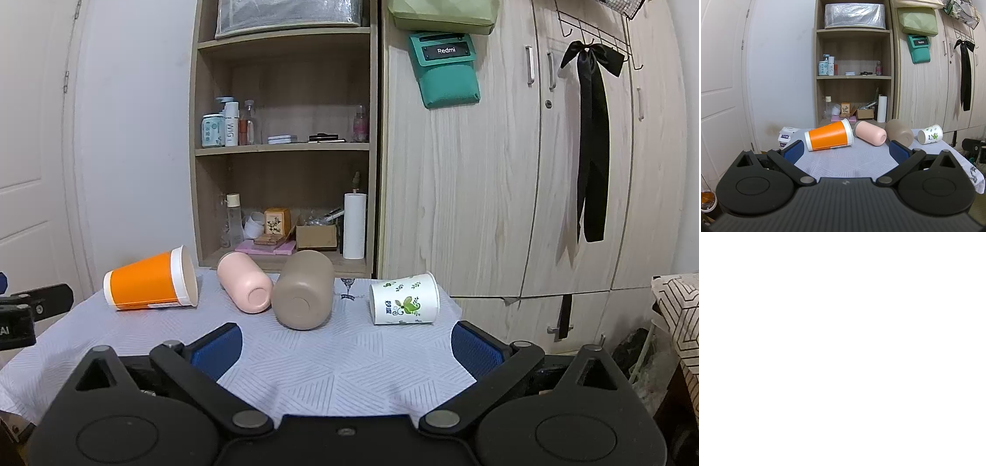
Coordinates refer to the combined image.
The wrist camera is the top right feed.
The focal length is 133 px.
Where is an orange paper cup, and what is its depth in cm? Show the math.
Position in the image: (828, 137)
Endpoints: (826, 125), (832, 148)
Size in the image = √((832 - 826)² + (148 - 125)²) = 24 px
True size ≈ 7.3 cm
Distance = focal length × true size / size in the image = 133 × 7.3 / 24 = 40.5 cm
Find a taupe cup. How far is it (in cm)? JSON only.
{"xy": [899, 135], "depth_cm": 37.4}
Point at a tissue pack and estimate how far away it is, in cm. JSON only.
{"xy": [785, 136], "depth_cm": 96.7}
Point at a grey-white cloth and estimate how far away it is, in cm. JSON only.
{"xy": [843, 162], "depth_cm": 34.1}
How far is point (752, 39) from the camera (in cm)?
101.4
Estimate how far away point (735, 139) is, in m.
0.934
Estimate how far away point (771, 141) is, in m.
1.290
